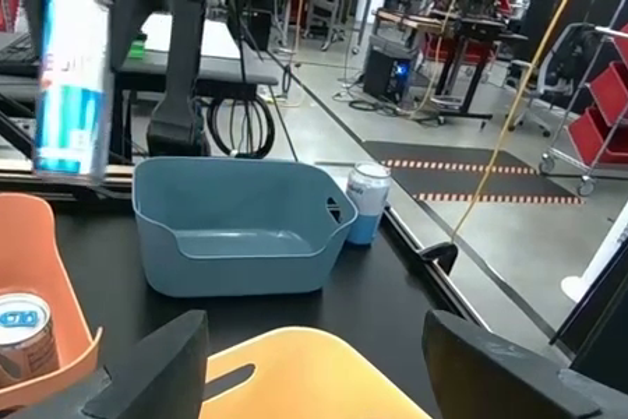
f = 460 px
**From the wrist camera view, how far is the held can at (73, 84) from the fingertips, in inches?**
roughly 11.8 inches

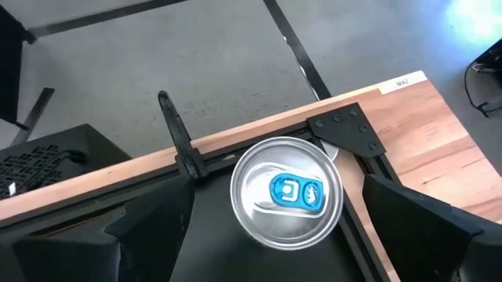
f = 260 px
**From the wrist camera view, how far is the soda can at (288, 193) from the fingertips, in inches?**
roughly 0.4 inches

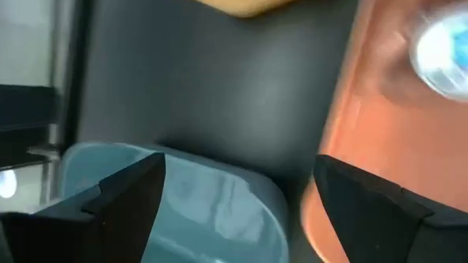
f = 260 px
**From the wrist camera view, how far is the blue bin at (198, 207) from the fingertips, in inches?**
roughly 11.7 inches

